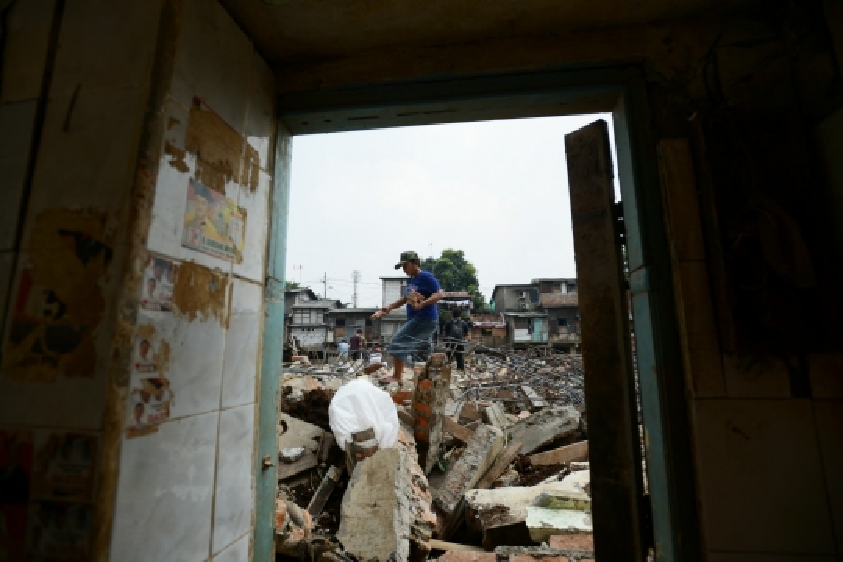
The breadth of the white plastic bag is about 1.5 feet.
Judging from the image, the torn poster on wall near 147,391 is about 0.7 feet long.
